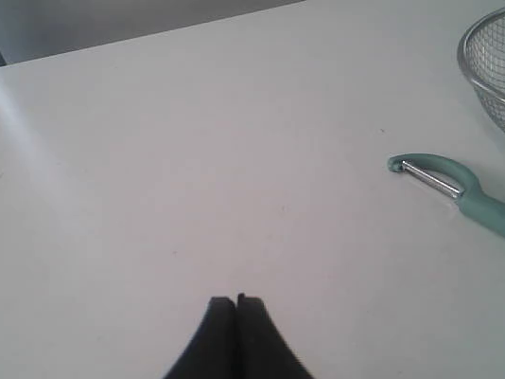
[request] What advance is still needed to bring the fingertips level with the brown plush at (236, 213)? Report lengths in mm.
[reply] No brown plush in view.
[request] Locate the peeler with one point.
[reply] (467, 194)
